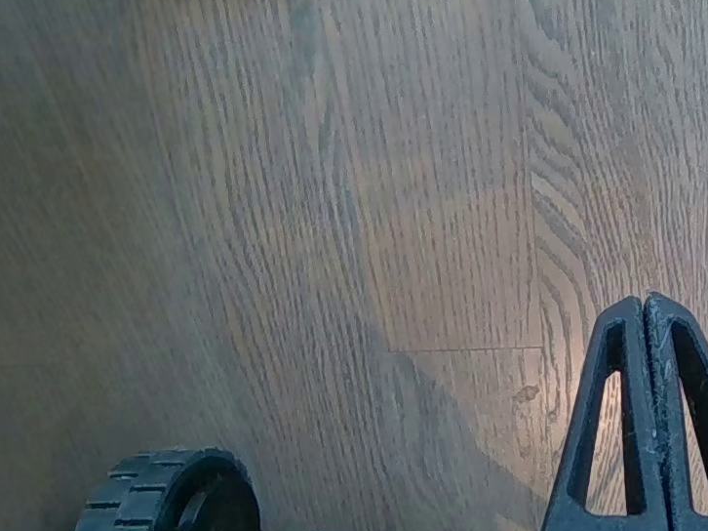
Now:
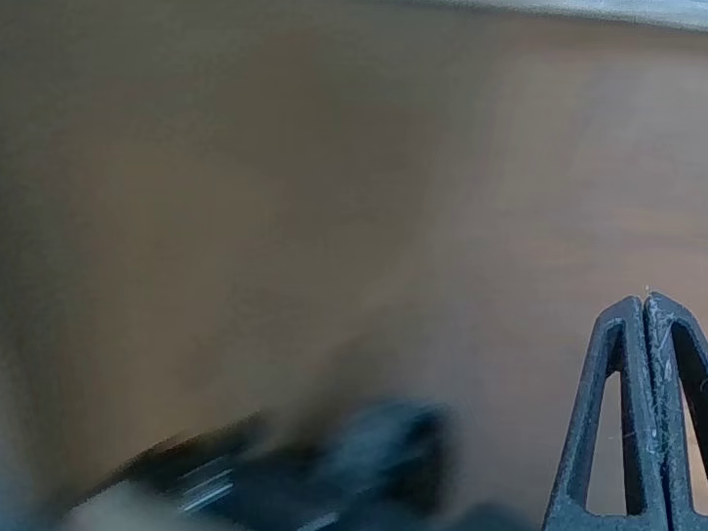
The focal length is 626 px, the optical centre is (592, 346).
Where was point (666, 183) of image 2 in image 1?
[378, 117]
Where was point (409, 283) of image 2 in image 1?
[110, 319]
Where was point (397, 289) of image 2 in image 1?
[97, 331]
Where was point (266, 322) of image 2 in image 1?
out of view
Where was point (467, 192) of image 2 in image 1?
[144, 187]
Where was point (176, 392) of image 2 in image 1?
out of view
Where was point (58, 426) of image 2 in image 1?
out of view
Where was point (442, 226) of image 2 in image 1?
[127, 238]
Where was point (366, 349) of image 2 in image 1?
[85, 417]
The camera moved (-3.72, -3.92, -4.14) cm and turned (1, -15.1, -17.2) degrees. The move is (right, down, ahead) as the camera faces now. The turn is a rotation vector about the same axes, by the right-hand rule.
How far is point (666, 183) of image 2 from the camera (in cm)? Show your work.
Match in image 1: (378, 117)
Lens distortion: small
Without the rotation = (378, 117) rotated by (-1, 15.1, 17.2) degrees = (620, 111)
Disparity in y = 111 - 183 = -72 px
Pixels from centre = 111 - 346 = -235 px
Depth = (focal length × move down - pixels from centre × move ahead) / disparity = (626 × (-3.92) - (-235) × (-4.14)) / (-72) = (-2453.92 - 972.9) / (-72) = -3426.82 / (-72) = 47.6 cm
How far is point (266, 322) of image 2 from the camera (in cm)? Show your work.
Match in image 1: out of view, so can't triangulate
Estimated depth ≈ 67.9 cm
